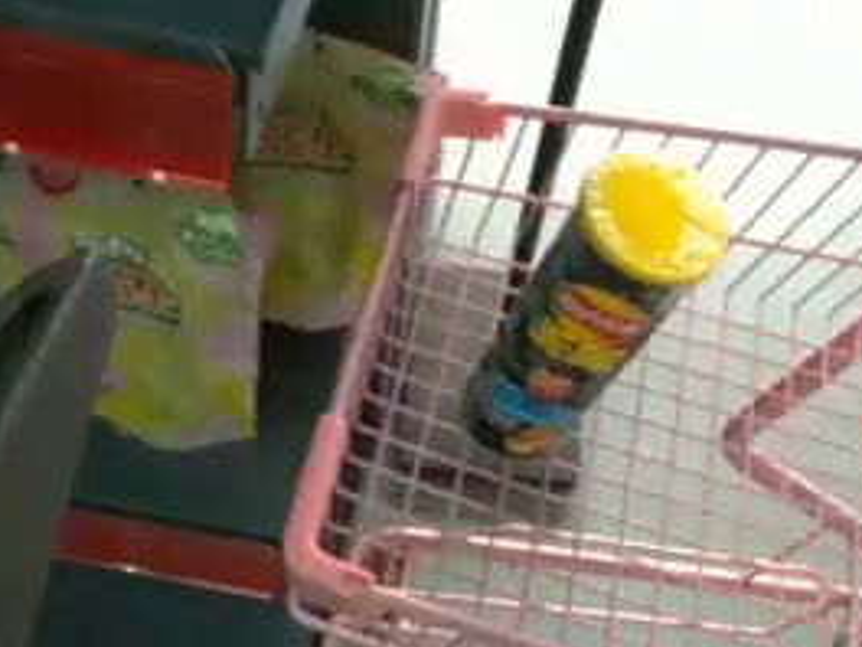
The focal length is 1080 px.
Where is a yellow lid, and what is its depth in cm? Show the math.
Location: (654, 214)
Endpoints: (583, 203), (726, 239)
Apparent size = √((726 - 583)² + (239 - 203)²) = 147 px
Physical size ≈ 6.9 cm
Distance = focal length × physical size / apparent size = 1080 × 6.9 / 147 = 50.7 cm
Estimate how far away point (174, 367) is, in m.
0.652
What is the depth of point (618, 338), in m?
0.513
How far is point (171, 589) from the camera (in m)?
1.060
